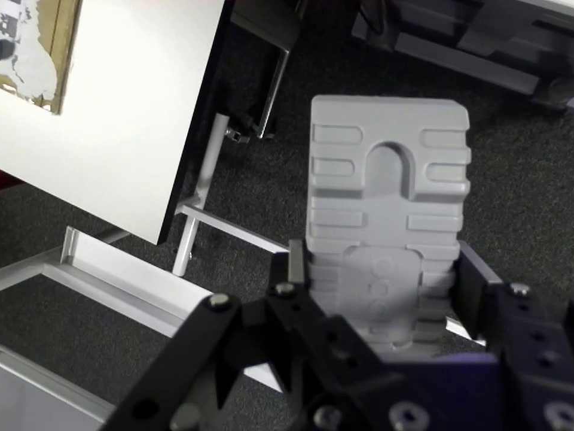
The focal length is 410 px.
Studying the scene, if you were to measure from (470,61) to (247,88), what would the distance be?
2.035ft

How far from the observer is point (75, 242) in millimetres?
711

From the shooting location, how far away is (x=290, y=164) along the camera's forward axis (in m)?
1.27

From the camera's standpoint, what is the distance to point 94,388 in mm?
1743

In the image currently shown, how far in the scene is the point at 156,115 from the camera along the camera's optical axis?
54.2 cm

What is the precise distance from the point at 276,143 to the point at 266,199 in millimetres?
181

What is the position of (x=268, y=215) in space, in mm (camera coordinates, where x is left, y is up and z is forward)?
(58, 1, 1332)

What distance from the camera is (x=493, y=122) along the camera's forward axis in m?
1.09

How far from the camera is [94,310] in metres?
1.64

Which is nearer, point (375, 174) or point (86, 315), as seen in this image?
point (375, 174)

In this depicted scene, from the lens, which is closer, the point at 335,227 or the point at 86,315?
the point at 335,227

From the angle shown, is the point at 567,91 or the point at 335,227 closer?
the point at 335,227

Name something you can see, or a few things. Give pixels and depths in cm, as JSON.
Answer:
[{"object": "brown board", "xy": [61, 66], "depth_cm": 56.1}, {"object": "light grey ribbed eraser", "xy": [388, 222], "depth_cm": 14.5}, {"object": "white table", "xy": [118, 120], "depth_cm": 56.0}]

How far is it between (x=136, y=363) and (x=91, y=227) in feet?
1.86

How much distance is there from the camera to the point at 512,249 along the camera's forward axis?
1152 mm

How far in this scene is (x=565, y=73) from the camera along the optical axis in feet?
2.92

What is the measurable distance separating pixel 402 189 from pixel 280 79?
3.308 ft

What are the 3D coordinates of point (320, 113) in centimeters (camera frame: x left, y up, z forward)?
(-1.2, 3.6, 14.2)
